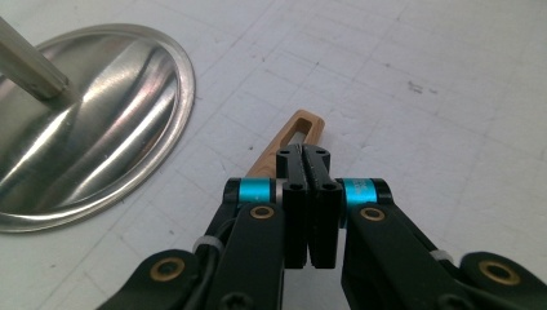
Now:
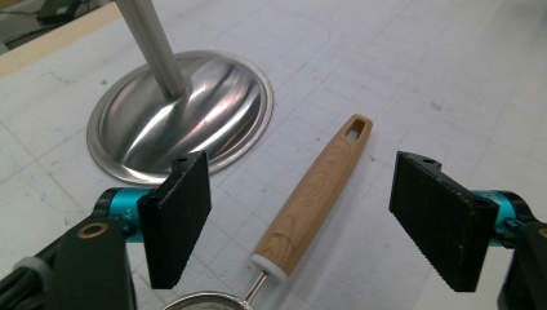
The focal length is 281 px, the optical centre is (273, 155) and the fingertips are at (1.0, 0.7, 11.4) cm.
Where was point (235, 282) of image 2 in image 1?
out of view
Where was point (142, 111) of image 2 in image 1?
[25, 124]
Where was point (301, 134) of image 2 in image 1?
[228, 142]
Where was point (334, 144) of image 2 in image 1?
[269, 154]
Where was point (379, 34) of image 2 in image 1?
out of view
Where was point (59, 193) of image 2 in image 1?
out of view
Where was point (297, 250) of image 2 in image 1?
out of view
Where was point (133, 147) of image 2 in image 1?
[10, 178]
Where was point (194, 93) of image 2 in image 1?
[89, 93]
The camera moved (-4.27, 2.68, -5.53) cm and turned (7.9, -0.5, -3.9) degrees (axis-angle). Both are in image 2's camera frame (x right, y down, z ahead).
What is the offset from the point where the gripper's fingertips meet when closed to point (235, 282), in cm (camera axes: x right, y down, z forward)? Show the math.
Same point in image 1: out of view, so can't triangulate
Depth by eye: about 14.7 cm
Right of the camera = (x - centre x) * depth / focal length = (235 - 273) * 14.7 / 281 = -2.0 cm
Down from the camera = (y - centre y) * depth / focal length = (282 - 155) * 14.7 / 281 = 6.6 cm
Offset = (right, down, depth) - fingertips = (-2.0, 6.6, 14.7) - (1.0, 0.7, 11.4) = (-3.0, 5.9, 3.3) cm
Is that point where the fingertips would close? no
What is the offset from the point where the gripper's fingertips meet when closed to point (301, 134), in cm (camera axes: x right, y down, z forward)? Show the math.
Same point in image 1: (228, 142)
Lens distortion: small
Corrected for the turn = (228, 142) rotated by (-7.9, 0.5, 3.9) degrees = (230, 178)
Shift in x = 230 - 301 = -71 px
Pixels from centre = 230 - 273 = -43 px
Depth = (focal length * move right - pixels from centre * move ahead) / shift = (281 * (-4.27) - (-43) * (-5.53)) / (-71) = (-1199.87 - 237.79) / (-71) = -1437.66 / (-71) = 20.2 cm
Right of the camera = (x - centre x) * depth / focal length = (301 - 273) * 20.2 / 281 = 2.0 cm
Down from the camera = (y - centre y) * depth / focal length = (134 - 155) * 20.2 / 281 = -1.5 cm
Offset = (right, down, depth) - fingertips = (2.0, -1.5, 20.2) - (1.0, 0.7, 11.4) = (1.0, -2.2, 8.8) cm
Is that point where the fingertips would close? no
